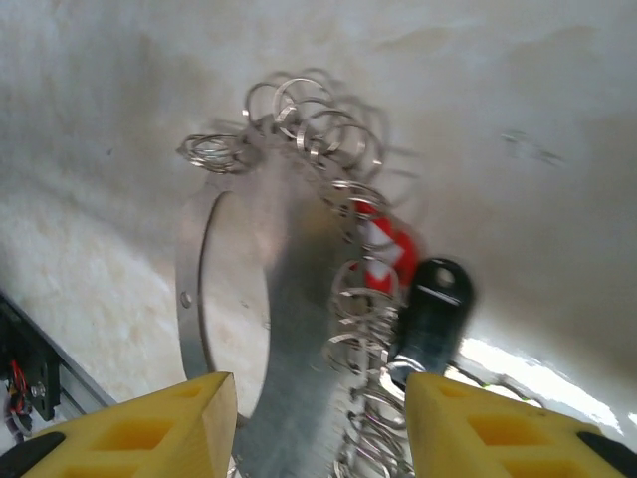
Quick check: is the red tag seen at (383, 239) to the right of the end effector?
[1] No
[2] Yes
[2] Yes
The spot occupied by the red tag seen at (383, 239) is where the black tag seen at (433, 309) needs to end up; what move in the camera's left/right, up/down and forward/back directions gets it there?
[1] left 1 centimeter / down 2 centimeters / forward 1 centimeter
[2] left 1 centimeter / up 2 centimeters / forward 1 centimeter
[2] left 1 centimeter / up 2 centimeters / forward 1 centimeter
